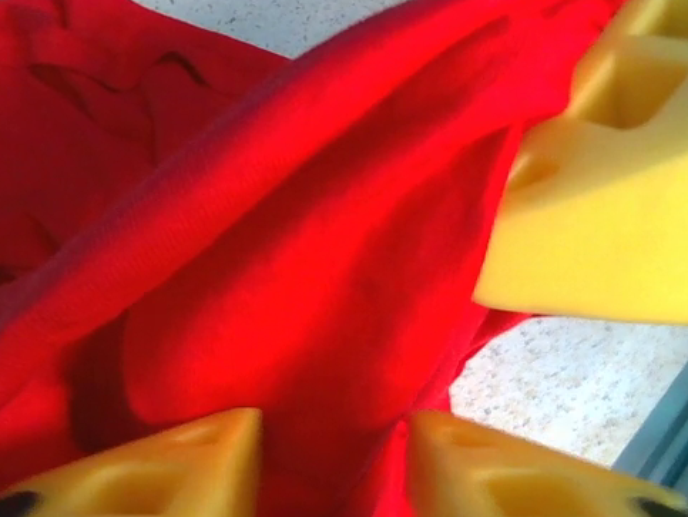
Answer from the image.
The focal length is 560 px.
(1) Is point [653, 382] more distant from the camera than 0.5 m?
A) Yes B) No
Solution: B
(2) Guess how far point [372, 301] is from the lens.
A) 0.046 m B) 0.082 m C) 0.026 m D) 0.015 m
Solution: B
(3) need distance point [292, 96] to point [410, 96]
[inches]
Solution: 0.6 in.
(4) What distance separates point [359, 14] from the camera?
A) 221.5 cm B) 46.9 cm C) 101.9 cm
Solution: B
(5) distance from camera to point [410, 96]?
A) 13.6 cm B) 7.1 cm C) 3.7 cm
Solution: B
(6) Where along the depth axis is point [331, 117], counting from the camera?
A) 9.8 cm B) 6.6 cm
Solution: B
